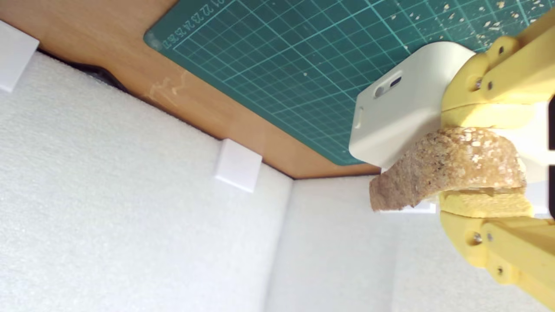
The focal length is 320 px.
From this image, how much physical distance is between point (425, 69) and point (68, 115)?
37.0cm

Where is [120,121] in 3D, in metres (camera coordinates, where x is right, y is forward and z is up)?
(-0.186, 0.412, 0.051)

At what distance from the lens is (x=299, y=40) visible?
26.1 centimetres

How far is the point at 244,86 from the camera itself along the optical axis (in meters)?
0.34

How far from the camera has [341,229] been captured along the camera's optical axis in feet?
1.58

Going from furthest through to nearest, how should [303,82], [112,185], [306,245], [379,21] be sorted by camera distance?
[306,245] > [112,185] > [303,82] > [379,21]

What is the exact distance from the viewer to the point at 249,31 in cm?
26.5

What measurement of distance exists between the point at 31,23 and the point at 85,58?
6.1cm

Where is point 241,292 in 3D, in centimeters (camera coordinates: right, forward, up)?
(-4.1, 50.2, -20.1)

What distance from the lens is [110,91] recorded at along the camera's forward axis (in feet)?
1.34

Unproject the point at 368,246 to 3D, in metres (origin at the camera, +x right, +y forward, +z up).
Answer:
(0.137, 0.443, -0.115)

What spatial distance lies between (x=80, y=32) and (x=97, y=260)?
0.25m

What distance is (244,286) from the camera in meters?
0.51

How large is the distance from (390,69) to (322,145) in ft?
0.57

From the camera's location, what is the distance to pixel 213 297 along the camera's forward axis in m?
0.47

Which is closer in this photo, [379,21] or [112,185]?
[379,21]

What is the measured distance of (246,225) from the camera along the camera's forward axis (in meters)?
0.52

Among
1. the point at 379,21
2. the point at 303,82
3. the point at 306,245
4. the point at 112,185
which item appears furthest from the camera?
the point at 306,245

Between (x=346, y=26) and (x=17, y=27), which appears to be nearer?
(x=346, y=26)

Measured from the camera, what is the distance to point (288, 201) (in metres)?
0.58

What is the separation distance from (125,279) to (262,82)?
288 millimetres

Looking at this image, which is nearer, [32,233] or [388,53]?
[388,53]

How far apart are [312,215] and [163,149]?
256 millimetres
